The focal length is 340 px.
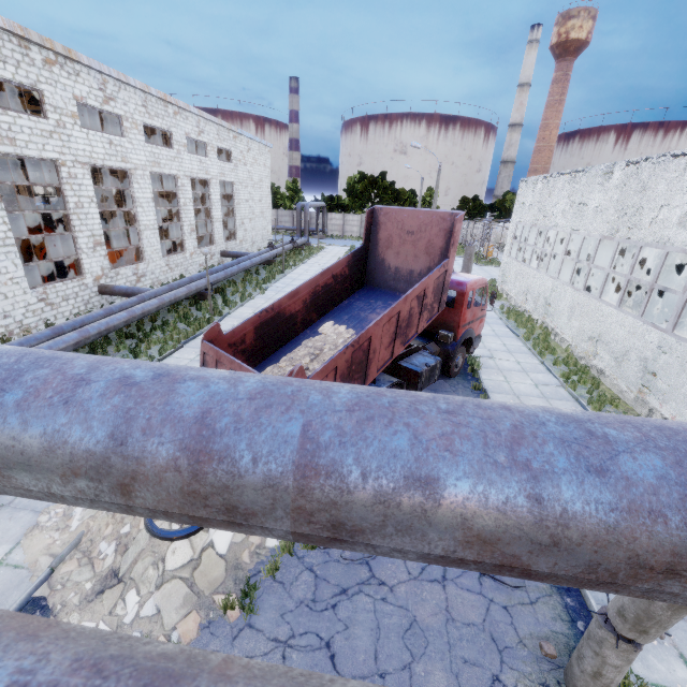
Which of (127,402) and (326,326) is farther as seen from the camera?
(326,326)

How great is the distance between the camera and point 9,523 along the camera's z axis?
6.51 meters

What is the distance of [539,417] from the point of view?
1133mm

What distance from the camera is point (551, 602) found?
5.74 metres

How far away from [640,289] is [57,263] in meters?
34.0

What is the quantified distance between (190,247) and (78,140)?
10.1 metres

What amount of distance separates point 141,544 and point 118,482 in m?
6.12

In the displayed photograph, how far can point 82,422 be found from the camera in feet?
3.72

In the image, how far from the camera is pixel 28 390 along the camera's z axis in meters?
1.20

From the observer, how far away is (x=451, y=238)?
362 inches

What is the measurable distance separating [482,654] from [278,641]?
118 inches

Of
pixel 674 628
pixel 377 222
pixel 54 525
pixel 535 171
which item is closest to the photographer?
pixel 674 628

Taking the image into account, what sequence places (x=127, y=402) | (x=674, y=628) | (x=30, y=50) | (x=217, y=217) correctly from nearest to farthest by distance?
(x=127, y=402)
(x=674, y=628)
(x=30, y=50)
(x=217, y=217)

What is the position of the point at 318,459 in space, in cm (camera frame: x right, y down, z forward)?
(-8, 35, 105)

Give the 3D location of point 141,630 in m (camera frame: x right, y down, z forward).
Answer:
(-2.96, 4.20, 5.02)

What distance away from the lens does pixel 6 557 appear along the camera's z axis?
5.95 metres

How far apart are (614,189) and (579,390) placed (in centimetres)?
830

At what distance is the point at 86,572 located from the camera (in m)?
5.73

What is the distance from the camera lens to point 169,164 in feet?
73.3

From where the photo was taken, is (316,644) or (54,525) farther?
(54,525)

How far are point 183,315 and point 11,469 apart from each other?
16.9m

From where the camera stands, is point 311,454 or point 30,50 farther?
point 30,50

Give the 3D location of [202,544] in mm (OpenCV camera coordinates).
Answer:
(-2405, 3429, 5852)
